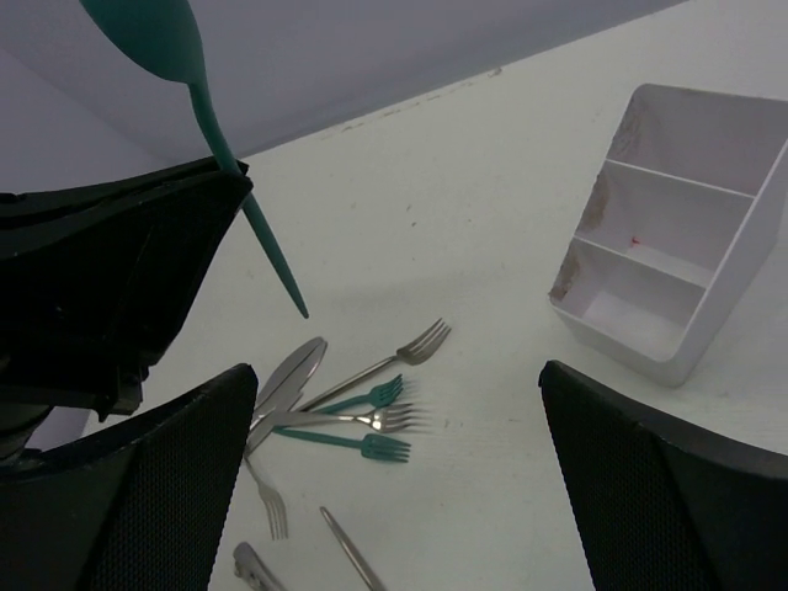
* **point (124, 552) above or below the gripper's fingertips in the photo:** below
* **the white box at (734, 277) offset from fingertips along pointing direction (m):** 0.13
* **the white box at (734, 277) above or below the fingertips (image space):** above
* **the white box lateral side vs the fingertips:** right
